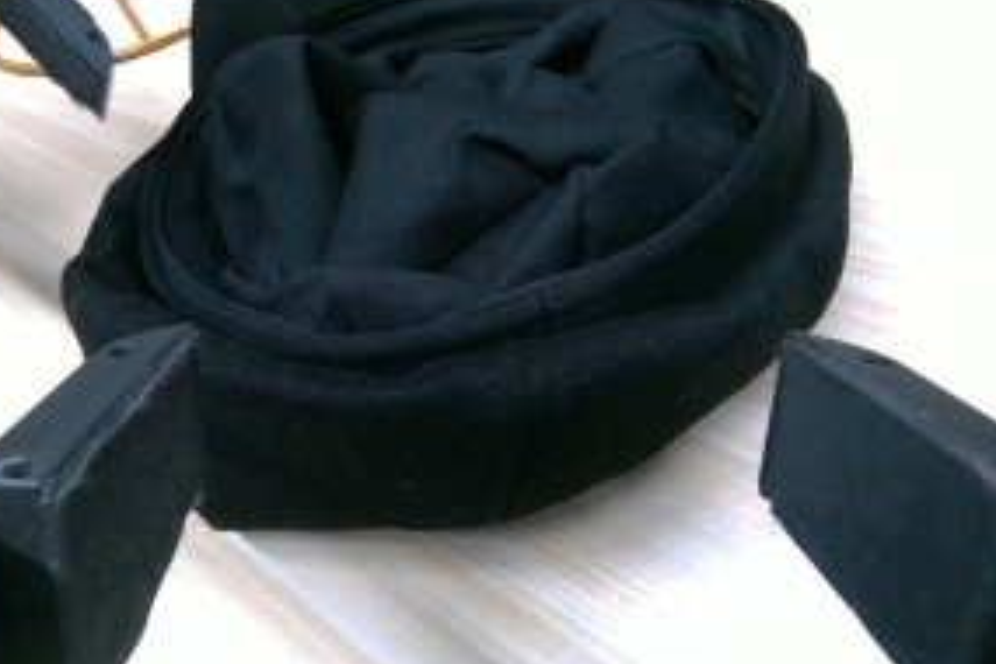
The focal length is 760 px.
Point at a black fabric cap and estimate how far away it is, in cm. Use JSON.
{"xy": [477, 211], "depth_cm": 17.7}
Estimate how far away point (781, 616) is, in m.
0.154
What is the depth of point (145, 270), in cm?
19.9
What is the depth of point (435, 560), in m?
0.176
